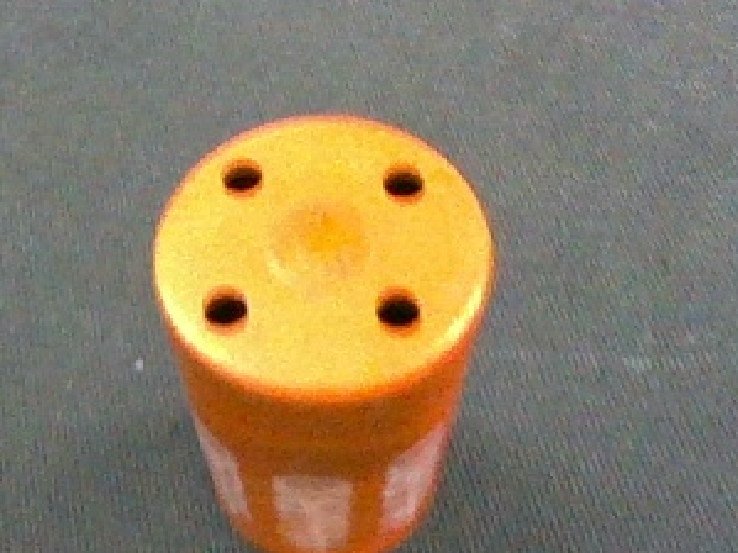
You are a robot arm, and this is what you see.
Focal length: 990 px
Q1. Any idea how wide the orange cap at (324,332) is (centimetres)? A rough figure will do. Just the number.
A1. 4

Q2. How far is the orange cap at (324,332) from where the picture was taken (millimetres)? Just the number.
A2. 120

